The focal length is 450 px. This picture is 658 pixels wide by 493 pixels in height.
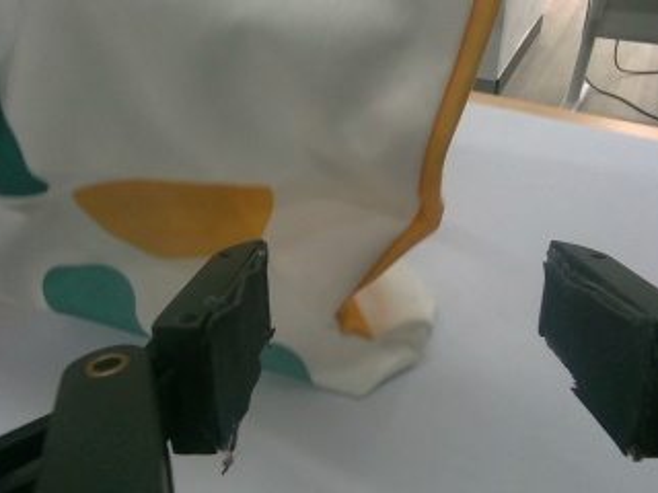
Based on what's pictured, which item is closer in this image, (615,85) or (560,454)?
(560,454)

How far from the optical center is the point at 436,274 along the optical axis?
27.6 centimetres

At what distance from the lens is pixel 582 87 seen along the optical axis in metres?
1.541

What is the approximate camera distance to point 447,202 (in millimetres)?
322

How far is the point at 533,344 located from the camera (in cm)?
23.5

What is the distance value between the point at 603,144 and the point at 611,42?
212.9 cm

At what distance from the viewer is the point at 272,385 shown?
0.780 ft

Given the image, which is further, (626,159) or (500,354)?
(626,159)

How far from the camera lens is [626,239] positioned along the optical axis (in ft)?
0.910

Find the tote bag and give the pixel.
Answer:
(210,114)

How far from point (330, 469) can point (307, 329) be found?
65mm

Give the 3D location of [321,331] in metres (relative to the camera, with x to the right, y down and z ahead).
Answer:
(-0.003, 0.040, 0.213)

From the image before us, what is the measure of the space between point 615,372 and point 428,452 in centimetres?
14.9

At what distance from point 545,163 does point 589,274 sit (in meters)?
0.293

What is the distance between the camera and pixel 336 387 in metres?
0.228

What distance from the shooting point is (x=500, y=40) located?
1.574 m

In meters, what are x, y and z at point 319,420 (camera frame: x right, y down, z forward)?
(-0.004, 0.086, 0.222)
